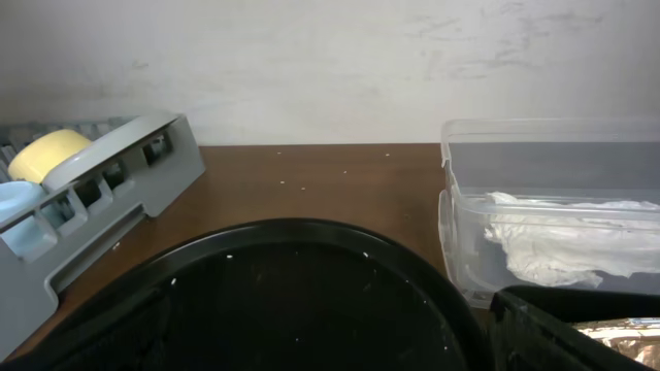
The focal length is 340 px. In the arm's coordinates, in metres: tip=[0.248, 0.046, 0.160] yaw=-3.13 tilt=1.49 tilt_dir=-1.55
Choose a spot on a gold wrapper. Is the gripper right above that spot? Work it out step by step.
Gold wrapper: at (631, 334)
Where the gripper would land: below the image
Offset right in the image ≈ 0.190 m
Offset up in the image ≈ 0.084 m
Image right, in the arm's axes = (cos(yaw), sin(yaw)) = (cos(-3.13), sin(-3.13)) = (-1.000, -0.012)
Image up, in the arm's axes = (-sin(yaw), cos(yaw)) = (0.012, -1.000)
Move = offset right * image right + offset up * image up = 0.190 * (-1.000, -0.012) + 0.084 * (0.012, -1.000) = (-0.189, -0.086) m
Goal = tip + move = (0.248, 0.046) + (-0.189, -0.086) = (0.059, -0.040) m
Distance to move = sqrt((-0.189)^2 + (-0.086)^2) = 0.208 m
Lined up (within 0.02 m)? 0.208 >= 0.02, so no
